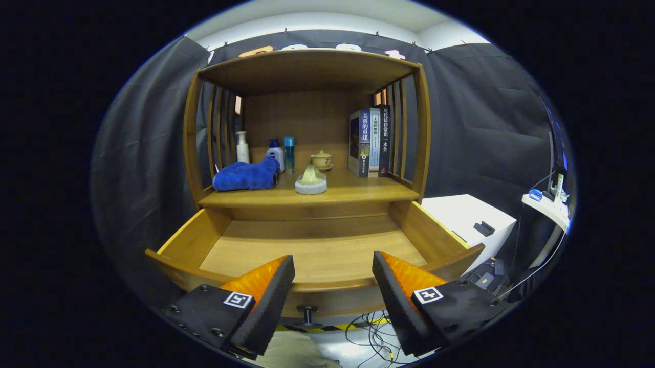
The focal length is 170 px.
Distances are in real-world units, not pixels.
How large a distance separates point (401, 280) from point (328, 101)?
0.711 meters

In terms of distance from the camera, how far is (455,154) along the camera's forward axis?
100.1cm

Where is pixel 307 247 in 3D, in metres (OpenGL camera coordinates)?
(-0.059, -0.155, -0.376)

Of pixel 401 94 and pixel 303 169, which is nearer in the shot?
pixel 401 94

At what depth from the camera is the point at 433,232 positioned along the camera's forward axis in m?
0.295

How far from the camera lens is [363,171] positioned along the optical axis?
1.766ft

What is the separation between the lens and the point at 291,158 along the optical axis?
1.958 ft

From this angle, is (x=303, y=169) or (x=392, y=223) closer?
(x=392, y=223)

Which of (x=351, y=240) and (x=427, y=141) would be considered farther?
(x=351, y=240)

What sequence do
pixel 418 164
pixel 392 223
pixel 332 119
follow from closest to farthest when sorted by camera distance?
pixel 418 164
pixel 392 223
pixel 332 119

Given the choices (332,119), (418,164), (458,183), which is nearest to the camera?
(418,164)

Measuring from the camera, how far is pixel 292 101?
0.580 meters

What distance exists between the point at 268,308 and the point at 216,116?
54.5cm

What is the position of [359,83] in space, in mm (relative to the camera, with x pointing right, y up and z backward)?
(96, 442, -473)

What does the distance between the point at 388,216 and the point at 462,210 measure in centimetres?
40.9

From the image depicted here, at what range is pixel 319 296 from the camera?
0.504ft

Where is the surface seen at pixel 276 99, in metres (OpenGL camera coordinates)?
(-0.233, 0.431, -0.566)

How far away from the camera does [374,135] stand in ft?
1.619

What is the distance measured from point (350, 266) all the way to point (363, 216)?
0.233 metres

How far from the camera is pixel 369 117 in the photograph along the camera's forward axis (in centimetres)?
47.2

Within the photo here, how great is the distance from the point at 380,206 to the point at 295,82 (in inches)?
22.55

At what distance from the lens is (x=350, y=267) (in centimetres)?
31.2

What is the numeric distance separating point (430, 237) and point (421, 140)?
0.838 ft
